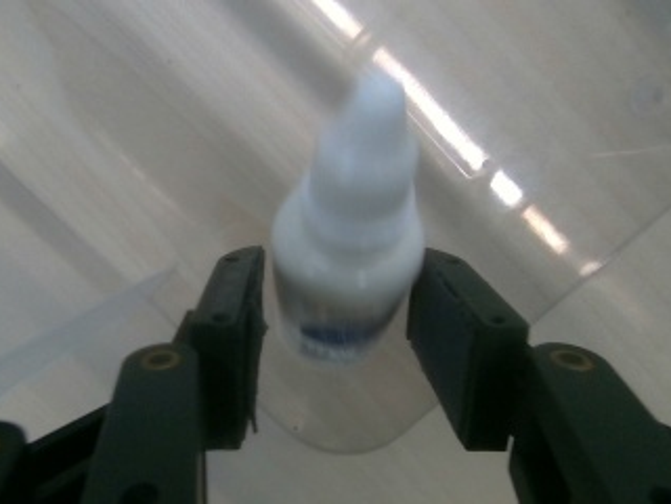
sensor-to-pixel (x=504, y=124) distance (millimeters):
137
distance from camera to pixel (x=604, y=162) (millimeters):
139
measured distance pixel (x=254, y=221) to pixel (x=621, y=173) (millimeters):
109
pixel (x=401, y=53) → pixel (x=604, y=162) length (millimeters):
67
